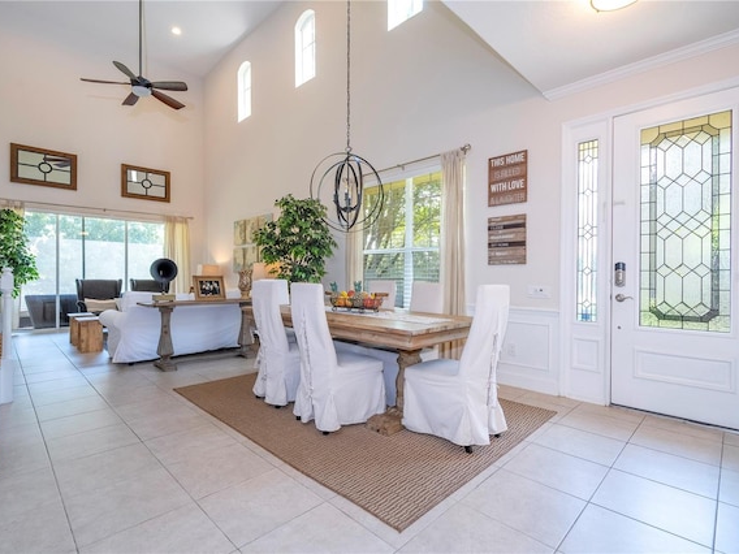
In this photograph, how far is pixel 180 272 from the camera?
8.70 meters

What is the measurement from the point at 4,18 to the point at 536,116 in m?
9.46

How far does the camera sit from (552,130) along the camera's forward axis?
3.60 m

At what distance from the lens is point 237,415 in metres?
2.99

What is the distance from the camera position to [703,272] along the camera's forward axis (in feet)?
9.44

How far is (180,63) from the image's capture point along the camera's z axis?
345 inches

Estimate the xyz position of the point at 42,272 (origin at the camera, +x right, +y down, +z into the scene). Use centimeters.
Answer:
(-636, -9, 740)

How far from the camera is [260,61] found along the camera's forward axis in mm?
7463

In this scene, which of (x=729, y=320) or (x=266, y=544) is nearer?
(x=266, y=544)

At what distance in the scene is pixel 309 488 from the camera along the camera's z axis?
2.00 metres

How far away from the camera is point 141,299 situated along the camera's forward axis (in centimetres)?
453

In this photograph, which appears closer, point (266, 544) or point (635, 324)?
point (266, 544)

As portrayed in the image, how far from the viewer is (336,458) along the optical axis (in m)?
2.31

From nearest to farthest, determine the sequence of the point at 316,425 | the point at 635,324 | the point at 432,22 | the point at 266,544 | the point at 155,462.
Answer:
the point at 266,544, the point at 155,462, the point at 316,425, the point at 635,324, the point at 432,22

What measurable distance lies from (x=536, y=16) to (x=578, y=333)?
2.52 meters

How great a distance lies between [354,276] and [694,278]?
3711 mm

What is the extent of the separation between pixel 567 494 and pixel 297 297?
197 centimetres

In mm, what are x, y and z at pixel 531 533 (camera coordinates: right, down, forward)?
(695, 1104, 1658)

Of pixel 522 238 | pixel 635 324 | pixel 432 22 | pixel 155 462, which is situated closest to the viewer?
pixel 155 462

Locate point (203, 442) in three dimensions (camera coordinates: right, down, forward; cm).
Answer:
(-110, 109, 252)

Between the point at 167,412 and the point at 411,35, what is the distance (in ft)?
16.1

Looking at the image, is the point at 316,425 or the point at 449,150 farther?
the point at 449,150

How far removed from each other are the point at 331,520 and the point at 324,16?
6.76 m
